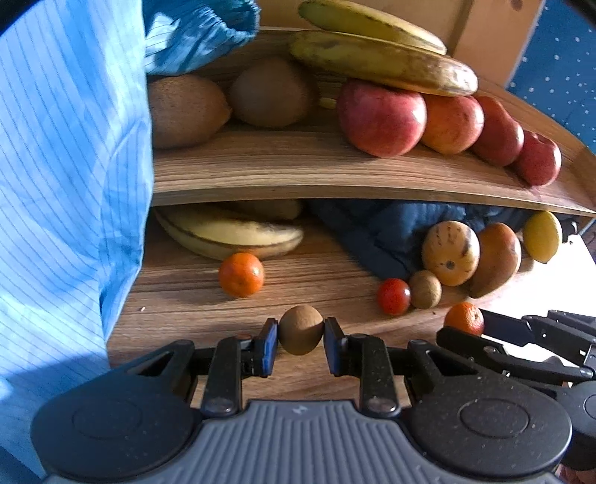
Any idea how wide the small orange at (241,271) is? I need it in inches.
1.2 inches.

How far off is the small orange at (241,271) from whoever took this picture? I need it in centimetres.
16.9 centimetres.

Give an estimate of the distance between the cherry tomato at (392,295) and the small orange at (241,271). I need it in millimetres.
103 millimetres.

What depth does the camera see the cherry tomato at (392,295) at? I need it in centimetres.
18.3 centimetres.

